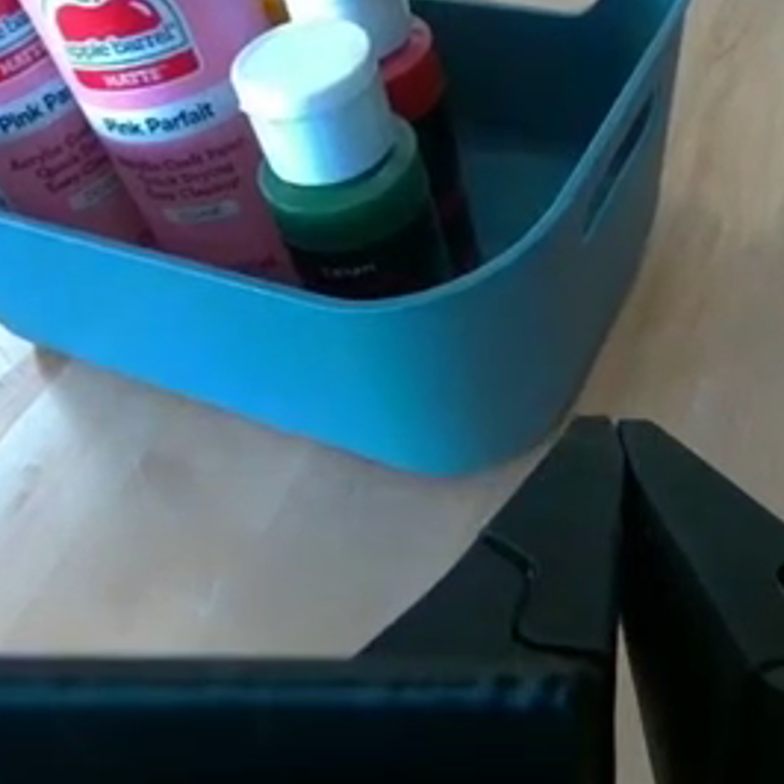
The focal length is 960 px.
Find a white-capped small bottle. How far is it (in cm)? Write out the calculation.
Position in the image: (343, 172)
Edges: (260, 183), (414, 142)
Size in pixels = √((414 − 260)² + (183 − 142)²) = 159 px
Real size ≈ 3.1 cm
Depth = focal length × real size ÷ size in pixels = 960 × 3.1 ÷ 159 = 18.7 cm
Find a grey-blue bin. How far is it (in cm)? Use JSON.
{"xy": [428, 378], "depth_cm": 18.7}
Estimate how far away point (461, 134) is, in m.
0.305
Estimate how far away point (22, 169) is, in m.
0.231
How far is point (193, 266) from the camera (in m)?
0.177
